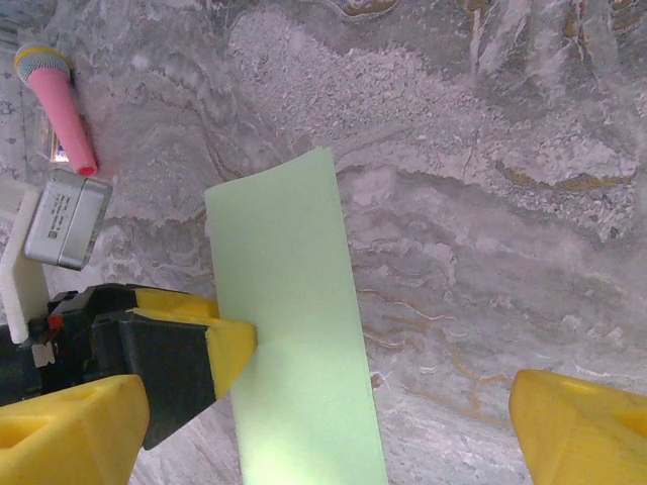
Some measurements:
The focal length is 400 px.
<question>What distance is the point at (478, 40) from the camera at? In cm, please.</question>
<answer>14 cm.</answer>
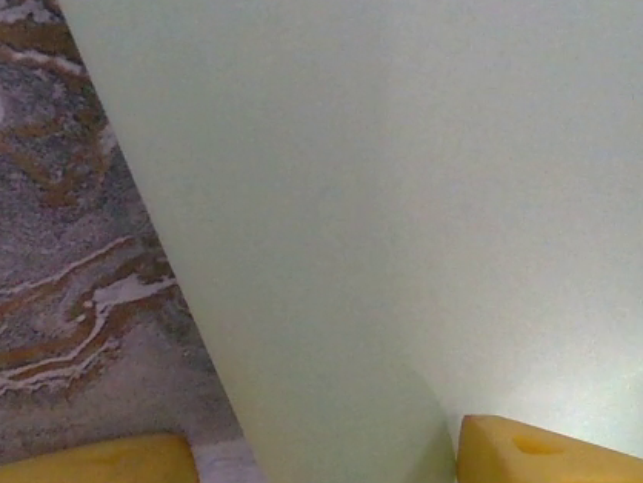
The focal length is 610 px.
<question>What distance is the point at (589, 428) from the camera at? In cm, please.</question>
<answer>12 cm.</answer>
